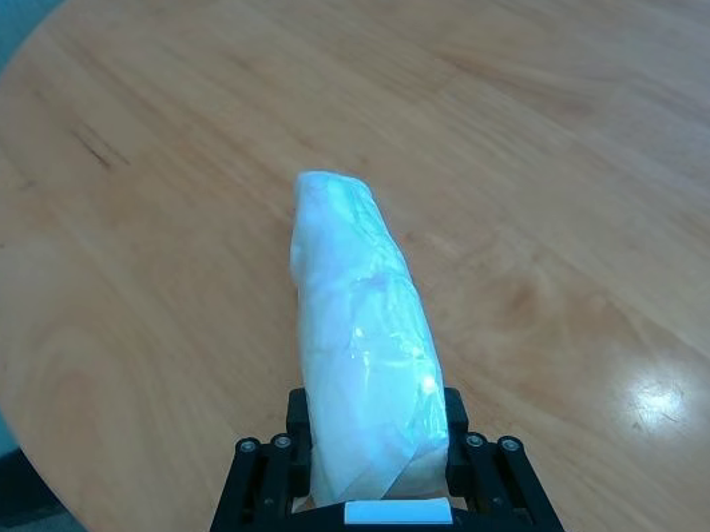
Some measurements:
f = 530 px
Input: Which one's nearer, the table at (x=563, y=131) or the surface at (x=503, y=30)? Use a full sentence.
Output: For the table at (x=563, y=131) versus the surface at (x=503, y=30), closer to the camera is the table at (x=563, y=131).
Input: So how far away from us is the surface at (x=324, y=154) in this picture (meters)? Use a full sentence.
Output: The estimated depth of the surface at (x=324, y=154) from the camera is 0.27 meters.
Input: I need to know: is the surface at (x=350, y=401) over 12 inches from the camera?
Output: nope
